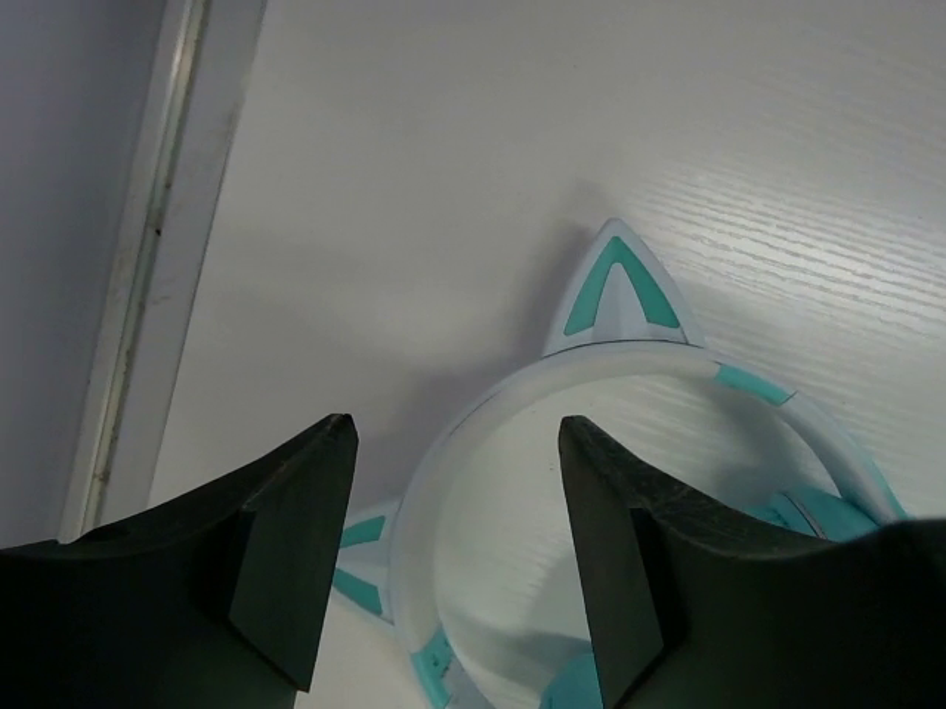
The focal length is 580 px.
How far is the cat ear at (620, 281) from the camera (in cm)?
19.7
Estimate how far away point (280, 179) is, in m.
0.22
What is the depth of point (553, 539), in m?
0.23
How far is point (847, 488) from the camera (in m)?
0.18
